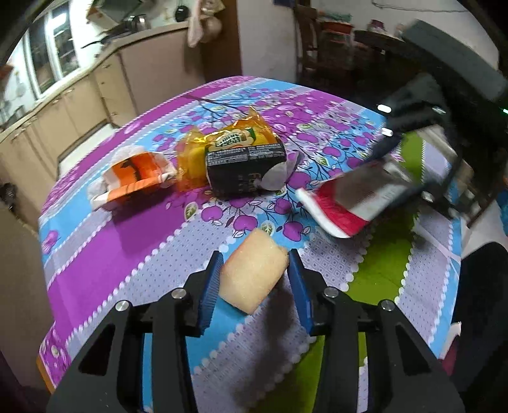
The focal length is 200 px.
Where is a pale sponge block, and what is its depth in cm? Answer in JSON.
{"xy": [253, 270], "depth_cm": 10.5}
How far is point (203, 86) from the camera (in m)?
0.407
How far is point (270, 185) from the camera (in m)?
0.169
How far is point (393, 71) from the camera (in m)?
0.677
